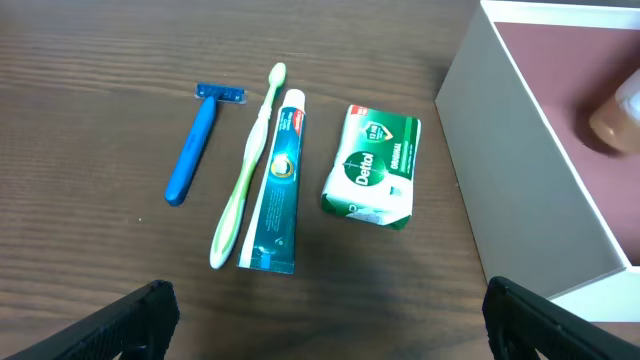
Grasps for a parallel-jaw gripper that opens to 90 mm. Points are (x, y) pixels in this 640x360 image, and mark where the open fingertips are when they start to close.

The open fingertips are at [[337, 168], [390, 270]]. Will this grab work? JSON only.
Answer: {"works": false, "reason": "finger_hits_object"}

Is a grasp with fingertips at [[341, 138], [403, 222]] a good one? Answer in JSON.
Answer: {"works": false, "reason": "too_narrow"}

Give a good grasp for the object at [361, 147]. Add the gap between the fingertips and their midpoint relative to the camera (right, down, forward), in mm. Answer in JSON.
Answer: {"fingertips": [[323, 164], [418, 184]], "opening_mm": 70, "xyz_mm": [35, -5, 237]}

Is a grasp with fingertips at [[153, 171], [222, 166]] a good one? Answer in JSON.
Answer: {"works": true}

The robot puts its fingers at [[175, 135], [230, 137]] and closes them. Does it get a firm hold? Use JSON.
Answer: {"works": true}

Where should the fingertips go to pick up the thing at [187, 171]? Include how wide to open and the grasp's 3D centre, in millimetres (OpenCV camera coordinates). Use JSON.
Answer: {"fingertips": [[174, 147], [218, 153]], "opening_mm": 34, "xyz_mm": [-95, -23, 244]}

